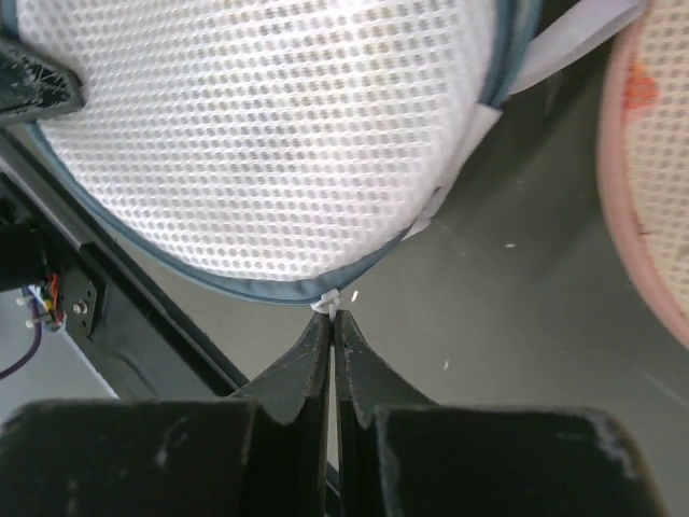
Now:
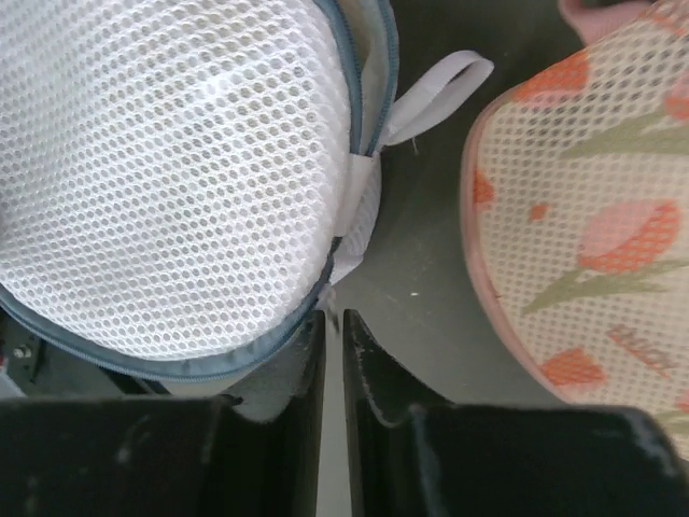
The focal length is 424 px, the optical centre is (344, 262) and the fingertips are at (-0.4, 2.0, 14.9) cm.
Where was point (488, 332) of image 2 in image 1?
[617, 285]
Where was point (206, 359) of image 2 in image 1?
[270, 282]
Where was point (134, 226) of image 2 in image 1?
[215, 132]
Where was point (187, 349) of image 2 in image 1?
[251, 269]
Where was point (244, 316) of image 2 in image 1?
[322, 246]
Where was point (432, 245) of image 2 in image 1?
[537, 185]
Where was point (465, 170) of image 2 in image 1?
[614, 72]
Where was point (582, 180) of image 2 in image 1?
out of view
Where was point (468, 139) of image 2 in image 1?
[625, 30]
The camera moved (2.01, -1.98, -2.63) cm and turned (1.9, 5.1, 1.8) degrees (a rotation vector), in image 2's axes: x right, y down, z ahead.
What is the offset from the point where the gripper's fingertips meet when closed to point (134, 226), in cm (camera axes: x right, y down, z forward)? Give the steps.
Same point in image 1: (215, 132)
Lens distortion: small
With the camera's turn undone = (215, 132) rotated by (-1.9, -5.1, -1.8) degrees = (170, 148)
Disparity in y = 148 - 226 = -78 px
Pixels from centre = 148 - 262 = -114 px
Depth = (focal length * move down - pixels from centre * move ahead) / disparity = (424 * (-1.98) - (-114) * (-2.63)) / (-78) = (-839.52 - 299.82) / (-78) = -1139.34 / (-78) = 14.6 cm
Right of the camera = (x - centre x) * depth / focal length = (134 - 344) * 14.6 / 424 = -7.2 cm
Down from the camera = (y - centre y) * depth / focal length = (226 - 262) * 14.6 / 424 = -1.2 cm
Offset = (right, down, depth) - fingertips = (-7.2, -1.2, 14.6) - (-0.4, 2.0, 14.9) = (-6.8, -3.2, -0.3) cm
Would closing now pinch that exact spot? no
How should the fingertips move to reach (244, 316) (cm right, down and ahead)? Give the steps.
Same point in image 1: (322, 246)
Lens distortion: small
With the camera's turn undone = (322, 246) rotated by (-1.9, -5.1, -1.8) degrees = (284, 261)
Disparity in y = 261 - 316 = -55 px
Pixels from centre = 261 - 262 = -1 px
Depth = (focal length * move down - pixels from centre * move ahead) / disparity = (424 * (-1.98) - (-1) * (-2.63)) / (-55) = (-839.52 - 2.63) / (-55) = -842.15 / (-55) = 15.3 cm
Right of the camera = (x - centre x) * depth / focal length = (244 - 344) * 15.3 / 424 = -3.6 cm
Down from the camera = (y - centre y) * depth / focal length = (316 - 262) * 15.3 / 424 = 1.9 cm
Offset = (right, down, depth) - fingertips = (-3.6, 1.9, 15.3) - (-0.4, 2.0, 14.9) = (-3.2, -0.1, 0.4) cm
Would closing now pinch that exact spot? maybe
